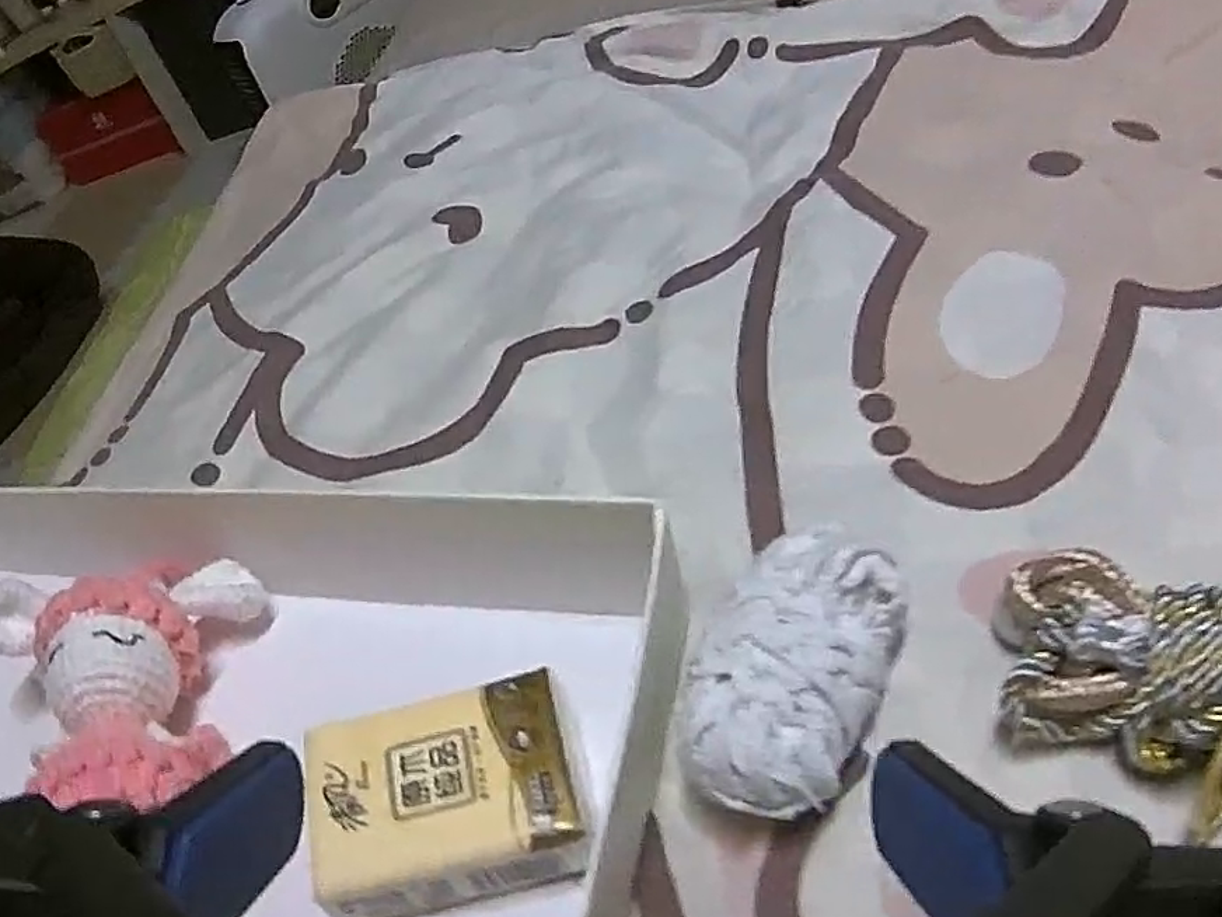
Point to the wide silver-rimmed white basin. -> no wide silver-rimmed white basin in this image
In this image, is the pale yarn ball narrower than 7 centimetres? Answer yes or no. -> yes
